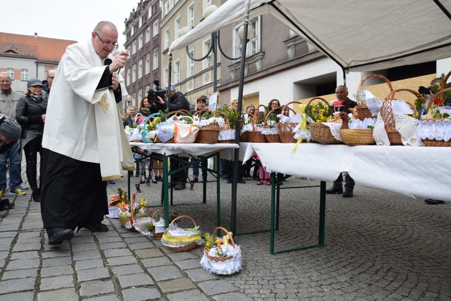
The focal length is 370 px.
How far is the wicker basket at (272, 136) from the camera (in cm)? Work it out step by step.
Edges: (275, 107), (275, 142)
True size ~ 32.0 cm
Size in pixels = 142 - 107 = 35 px
Depth = focal length * true size / size in pixels = 370 * 32.0 / 35 = 338.3 cm
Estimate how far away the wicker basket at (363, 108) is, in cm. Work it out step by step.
Edges: (387, 78), (357, 117)
True size ~ 30.8 cm
Size in pixels = sqrt((387 - 357)**2 + (117 - 78)**2) = 49 px
Depth = focal length * true size / size in pixels = 370 * 30.8 / 49 = 232.6 cm
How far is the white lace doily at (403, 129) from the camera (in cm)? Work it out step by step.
Edges: (372, 129), (417, 130)
True size ~ 24.3 cm
Size in pixels = sqrt((417 - 372)**2 + (130 - 129)**2) = 45 px
Depth = focal length * true size / size in pixels = 370 * 24.3 / 45 = 199.8 cm
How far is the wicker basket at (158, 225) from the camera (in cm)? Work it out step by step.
Edges: (157, 209), (159, 239)
True size ~ 28.8 cm
Size in pixels = sqrt((159 - 157)**2 + (239 - 209)**2) = 30 px
Depth = focal length * true size / size in pixels = 370 * 28.8 / 30 = 355.2 cm
